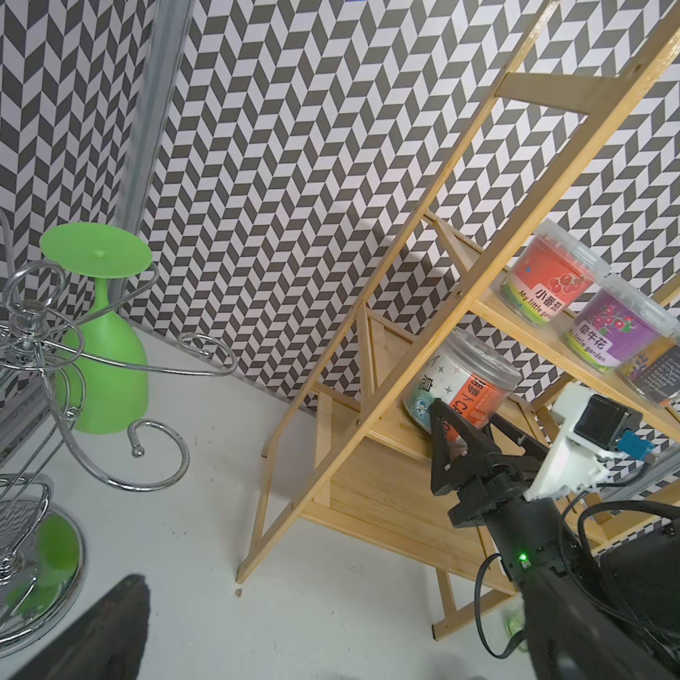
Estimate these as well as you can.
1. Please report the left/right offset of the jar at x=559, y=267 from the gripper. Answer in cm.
19.0 centimeters right.
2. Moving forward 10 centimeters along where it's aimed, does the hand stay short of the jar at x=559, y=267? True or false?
True.
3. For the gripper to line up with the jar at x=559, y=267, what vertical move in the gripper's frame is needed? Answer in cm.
1.7 centimeters up.
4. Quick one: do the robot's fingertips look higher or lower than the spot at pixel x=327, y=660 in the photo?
Higher.
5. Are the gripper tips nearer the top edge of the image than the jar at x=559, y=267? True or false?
False.
